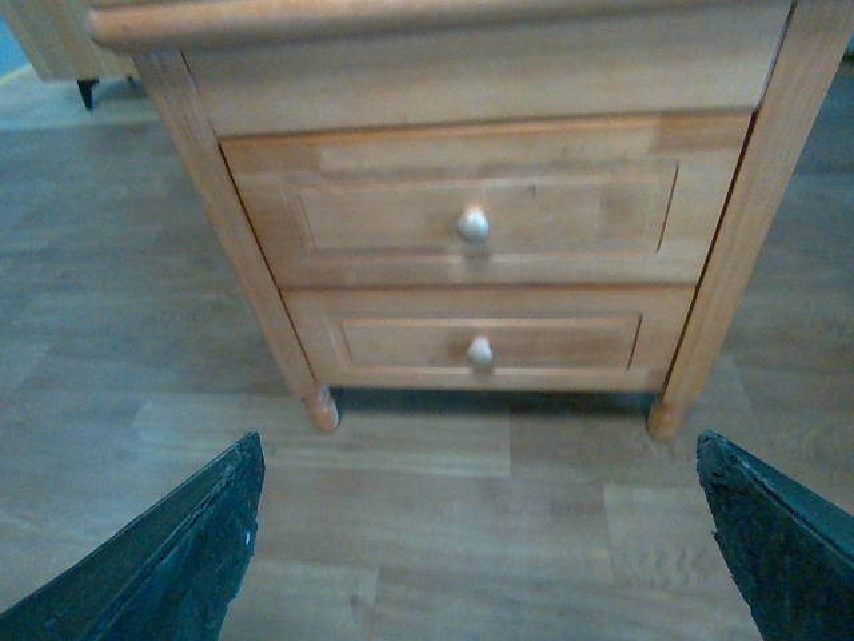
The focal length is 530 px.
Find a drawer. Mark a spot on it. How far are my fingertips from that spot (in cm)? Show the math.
Where the fingertips would meet: at (469, 446), depth ~ 10.0 cm
Drawer: at (543, 337), depth ~ 51.2 cm
Forward = object depth - fingertip depth = 51.2 - 10.0 = 41.2 cm
Right of the fingertips ~ 10.4 cm
Down from the fingertips ~ -1.3 cm
Distance = sqrt(forward**2 + right**2 + down**2) = sqrt(41.2**2 + 10.4**2 + (-1.3)**2) = 42.5 cm
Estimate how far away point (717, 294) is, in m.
0.450
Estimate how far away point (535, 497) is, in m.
0.596
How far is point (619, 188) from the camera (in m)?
0.387
